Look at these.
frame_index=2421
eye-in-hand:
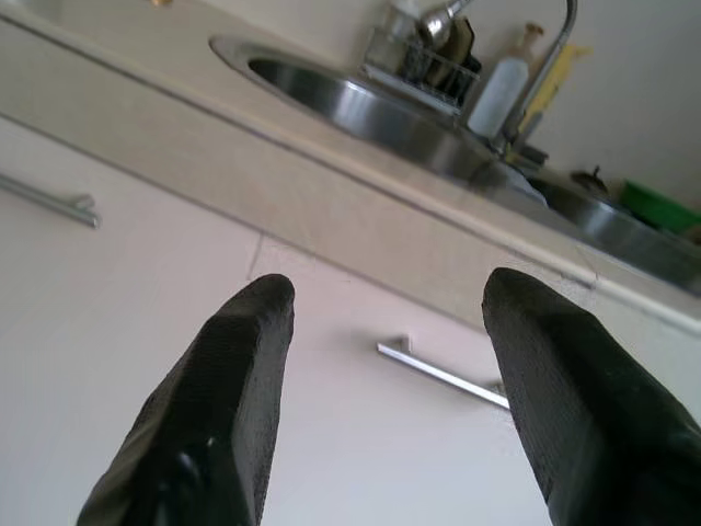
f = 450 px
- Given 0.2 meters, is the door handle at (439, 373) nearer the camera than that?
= no
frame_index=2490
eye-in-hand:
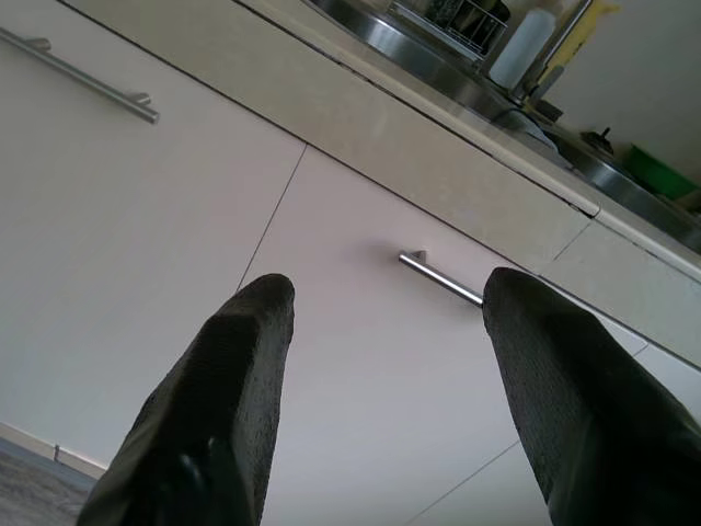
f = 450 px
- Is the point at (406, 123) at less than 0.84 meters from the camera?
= yes
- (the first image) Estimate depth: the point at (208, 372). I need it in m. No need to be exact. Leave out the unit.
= 0.06
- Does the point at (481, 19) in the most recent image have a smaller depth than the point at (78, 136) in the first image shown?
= no
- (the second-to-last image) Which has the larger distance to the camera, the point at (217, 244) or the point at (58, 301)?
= point at (58, 301)
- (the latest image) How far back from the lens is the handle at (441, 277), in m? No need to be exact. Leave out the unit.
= 0.40
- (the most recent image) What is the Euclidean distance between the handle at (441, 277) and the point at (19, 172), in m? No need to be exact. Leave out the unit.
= 0.44
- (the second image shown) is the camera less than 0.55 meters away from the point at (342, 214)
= yes
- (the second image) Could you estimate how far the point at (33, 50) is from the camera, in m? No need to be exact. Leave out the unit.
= 0.36
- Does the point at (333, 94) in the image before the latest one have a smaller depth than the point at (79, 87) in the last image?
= no
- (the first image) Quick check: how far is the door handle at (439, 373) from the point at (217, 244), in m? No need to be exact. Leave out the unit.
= 0.20
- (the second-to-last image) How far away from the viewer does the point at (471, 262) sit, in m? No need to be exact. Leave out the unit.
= 0.32
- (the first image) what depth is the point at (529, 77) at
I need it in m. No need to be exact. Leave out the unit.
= 0.74
